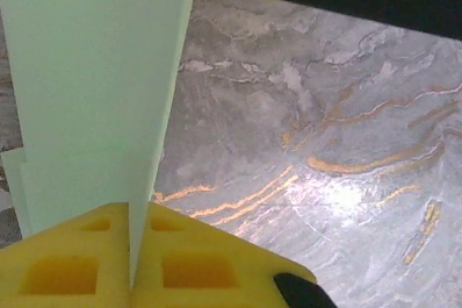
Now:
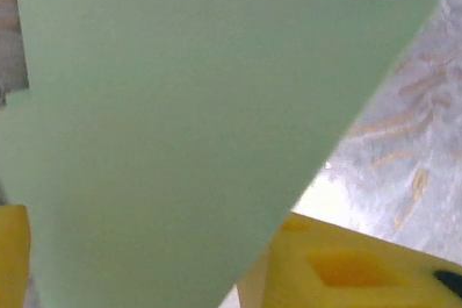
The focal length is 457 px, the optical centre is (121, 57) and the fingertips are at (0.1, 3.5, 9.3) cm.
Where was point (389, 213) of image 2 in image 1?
[400, 248]
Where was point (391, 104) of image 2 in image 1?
[401, 137]
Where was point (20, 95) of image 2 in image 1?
[23, 151]
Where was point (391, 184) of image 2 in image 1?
[403, 218]
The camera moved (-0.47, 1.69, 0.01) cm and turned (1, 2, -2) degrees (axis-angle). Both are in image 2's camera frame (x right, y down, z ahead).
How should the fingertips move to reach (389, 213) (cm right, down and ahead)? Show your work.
In image 1: (400, 248)
Lens distortion: small
With the camera's turn undone = (400, 248) rotated by (-1, -2, 2) degrees = (374, 263)
Disparity in y = 263 - 213 = 50 px
Pixels from centre = 263 - 57 = 206 px
Depth = (focal length · move down - pixels from centre · move ahead) / disparity = (457 · 1.69 - 206 · 0.01) / 50 = (772.33 - 2.06) / 50 = 770.27 / 50 = 15.4 cm
Right of the camera = (x - centre x) · depth / focal length = (389 - 121) · 15.4 / 457 = 9.0 cm
Down from the camera = (y - centre y) · depth / focal length = (213 - 57) · 15.4 / 457 = 5.3 cm
Offset = (right, down, depth) - fingertips = (9.0, 5.3, 15.4) - (0.1, 3.5, 9.3) = (8.9, 1.8, 6.1) cm
Between the fingers? no
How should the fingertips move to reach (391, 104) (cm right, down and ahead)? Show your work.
In image 1: (401, 137)
Lens distortion: small
With the camera's turn undone = (401, 137) rotated by (-1, -2, 2) degrees = (377, 153)
Disparity in y = 153 - 104 = 49 px
Pixels from centre = 153 - 57 = 96 px
Depth = (focal length · move down - pixels from centre · move ahead) / disparity = (457 · 1.69 - 96 · 0.01) / 49 = (772.33 - 0.96) / 49 = 771.37 / 49 = 15.7 cm
Right of the camera = (x - centre x) · depth / focal length = (391 - 121) · 15.7 / 457 = 9.3 cm
Down from the camera = (y - centre y) · depth / focal length = (104 - 57) · 15.7 / 457 = 1.6 cm
Offset = (right, down, depth) - fingertips = (9.3, 1.6, 15.7) - (0.1, 3.5, 9.3) = (9.2, -1.9, 6.4) cm
Between the fingers? no
